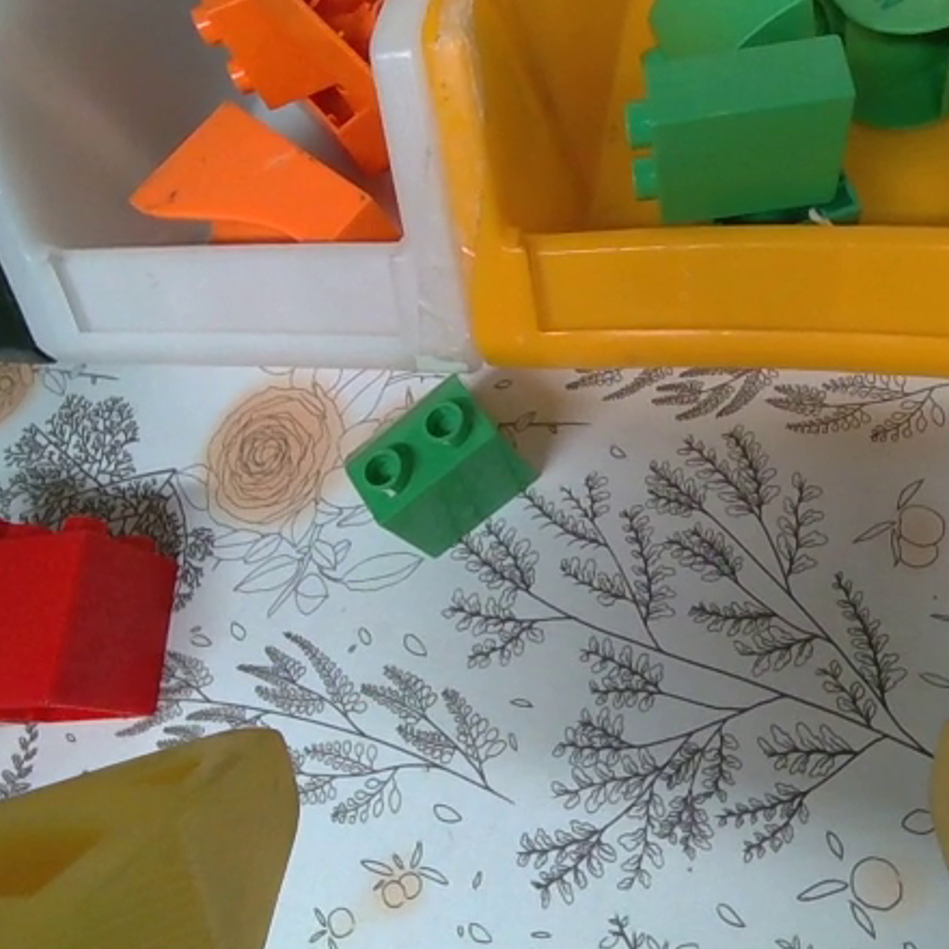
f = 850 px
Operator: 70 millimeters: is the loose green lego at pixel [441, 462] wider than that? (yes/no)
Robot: No.
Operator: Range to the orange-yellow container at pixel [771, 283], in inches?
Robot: Approximately 6.4 inches.
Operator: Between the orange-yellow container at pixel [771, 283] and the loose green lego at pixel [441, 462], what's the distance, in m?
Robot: Approximately 0.076 meters.
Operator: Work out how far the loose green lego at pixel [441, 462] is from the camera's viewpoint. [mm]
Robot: Approximately 176 millimeters.
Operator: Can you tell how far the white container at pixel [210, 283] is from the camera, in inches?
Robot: Approximately 7.6 inches.
